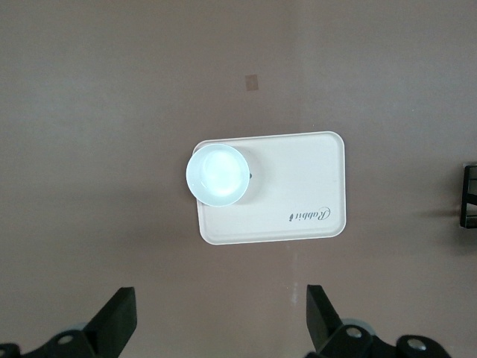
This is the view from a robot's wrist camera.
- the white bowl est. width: 4.7 in.
